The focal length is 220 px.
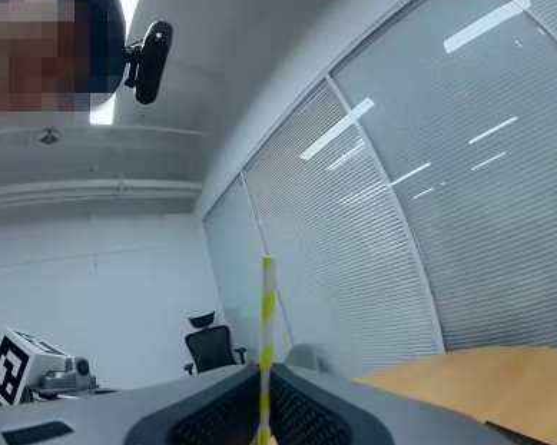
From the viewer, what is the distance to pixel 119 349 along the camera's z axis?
5.727 feet

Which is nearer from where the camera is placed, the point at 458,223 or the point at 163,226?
the point at 458,223

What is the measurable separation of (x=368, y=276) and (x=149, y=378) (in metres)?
2.461

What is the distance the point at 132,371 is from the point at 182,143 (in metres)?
2.845

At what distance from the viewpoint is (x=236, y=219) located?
2.148m

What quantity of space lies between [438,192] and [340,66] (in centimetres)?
97.3

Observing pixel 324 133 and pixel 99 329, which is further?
pixel 99 329

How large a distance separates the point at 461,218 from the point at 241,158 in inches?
70.89

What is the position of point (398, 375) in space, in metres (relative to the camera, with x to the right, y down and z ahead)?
(0.488, 0.587, 0.660)

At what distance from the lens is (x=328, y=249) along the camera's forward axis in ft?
4.408

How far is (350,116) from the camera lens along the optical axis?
1209mm

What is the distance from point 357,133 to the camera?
1.182m

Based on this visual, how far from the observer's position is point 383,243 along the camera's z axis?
42.45 inches

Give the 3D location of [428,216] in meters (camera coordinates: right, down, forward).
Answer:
(0.698, -0.046, 0.905)

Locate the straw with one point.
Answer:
(265, 384)

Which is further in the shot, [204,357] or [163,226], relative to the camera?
[163,226]

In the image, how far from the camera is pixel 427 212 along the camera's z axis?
911mm

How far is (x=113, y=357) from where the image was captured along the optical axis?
1.676m
